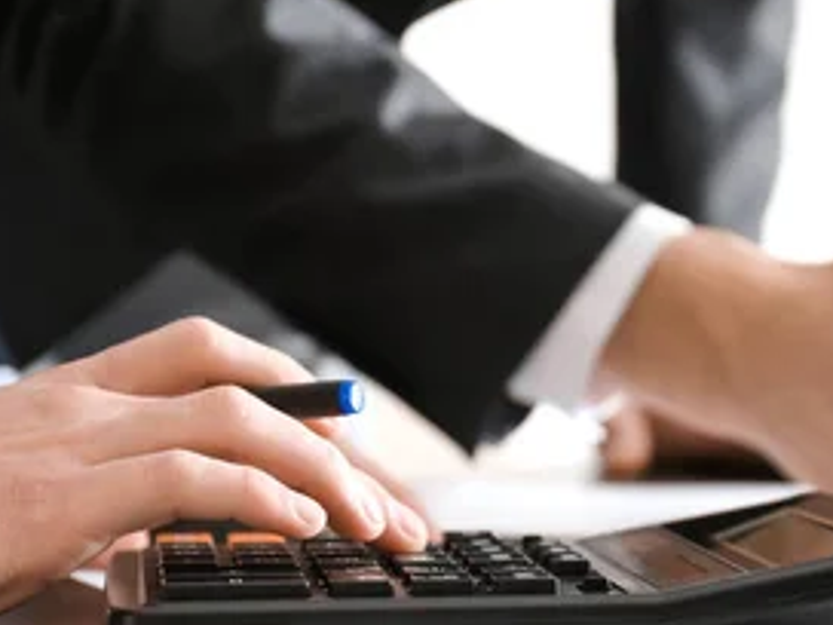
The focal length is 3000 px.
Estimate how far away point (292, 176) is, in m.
0.921
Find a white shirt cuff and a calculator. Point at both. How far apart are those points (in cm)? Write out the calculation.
White shirt cuff: pixel (595, 314), depth ≈ 90.7 cm
Calculator: pixel (537, 586), depth ≈ 64.2 cm
Difference in the image plane ≈ 6.7 cm
Depth difference = 90.7 − 64.2 = 26.5 cm
Distance = √(difference in the image plane² + depth difference²) = √(6.7² + 26.5²) = 27.3 cm
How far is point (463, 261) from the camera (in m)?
0.909
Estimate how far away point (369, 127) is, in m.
0.912
